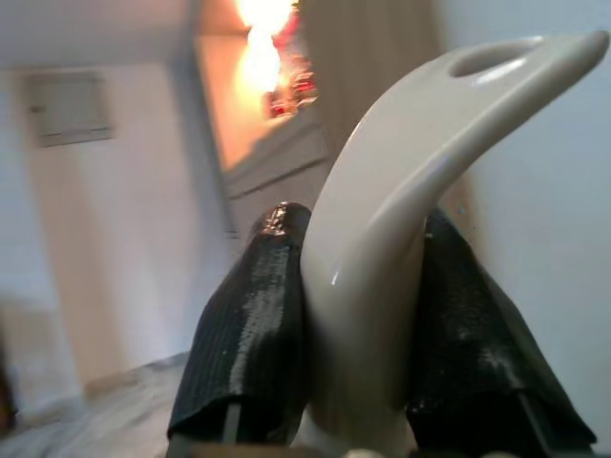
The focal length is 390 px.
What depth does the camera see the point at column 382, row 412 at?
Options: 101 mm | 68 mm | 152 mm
68 mm
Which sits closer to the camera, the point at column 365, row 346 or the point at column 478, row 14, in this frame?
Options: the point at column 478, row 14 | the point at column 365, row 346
the point at column 365, row 346
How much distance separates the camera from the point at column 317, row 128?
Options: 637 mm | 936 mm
936 mm
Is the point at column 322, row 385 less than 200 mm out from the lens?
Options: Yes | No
Yes
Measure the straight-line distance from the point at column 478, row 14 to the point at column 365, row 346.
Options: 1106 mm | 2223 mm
1106 mm
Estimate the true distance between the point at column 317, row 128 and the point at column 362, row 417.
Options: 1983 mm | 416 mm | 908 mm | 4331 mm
908 mm
